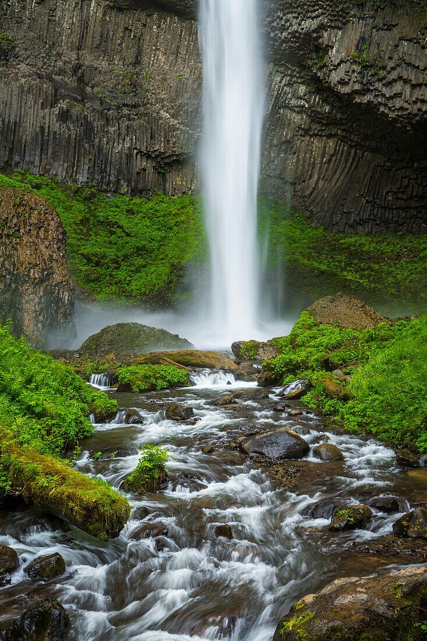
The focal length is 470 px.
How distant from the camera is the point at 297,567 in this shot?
392cm

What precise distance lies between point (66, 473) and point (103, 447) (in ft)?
7.36

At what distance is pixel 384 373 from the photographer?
7.82 m

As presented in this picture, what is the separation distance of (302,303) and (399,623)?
23158 millimetres

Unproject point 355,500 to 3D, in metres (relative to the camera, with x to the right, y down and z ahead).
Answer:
(1.47, 1.87, 4.86)

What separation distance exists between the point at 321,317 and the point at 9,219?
10.6 metres

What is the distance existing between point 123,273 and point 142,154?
7.97 m

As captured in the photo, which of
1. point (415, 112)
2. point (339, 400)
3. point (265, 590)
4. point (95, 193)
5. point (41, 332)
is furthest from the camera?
point (95, 193)

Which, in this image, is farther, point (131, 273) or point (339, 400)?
point (131, 273)

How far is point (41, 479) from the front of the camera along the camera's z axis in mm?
4180

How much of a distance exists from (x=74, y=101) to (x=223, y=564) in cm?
2840

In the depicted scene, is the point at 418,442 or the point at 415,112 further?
the point at 415,112

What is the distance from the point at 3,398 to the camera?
6.10 meters

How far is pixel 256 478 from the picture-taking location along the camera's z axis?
5.53 m

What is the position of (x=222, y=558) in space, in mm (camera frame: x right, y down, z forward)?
(82, 2086, 4098)

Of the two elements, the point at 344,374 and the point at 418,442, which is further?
the point at 344,374

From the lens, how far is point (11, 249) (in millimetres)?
14914

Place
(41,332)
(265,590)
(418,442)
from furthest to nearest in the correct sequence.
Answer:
(41,332) > (418,442) > (265,590)

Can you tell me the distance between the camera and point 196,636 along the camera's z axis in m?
3.23

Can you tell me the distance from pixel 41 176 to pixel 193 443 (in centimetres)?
2329

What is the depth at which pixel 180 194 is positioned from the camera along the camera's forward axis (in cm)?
2789

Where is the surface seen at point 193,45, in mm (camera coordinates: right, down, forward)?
(-1196, -16620, 28219)

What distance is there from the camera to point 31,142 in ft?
84.3
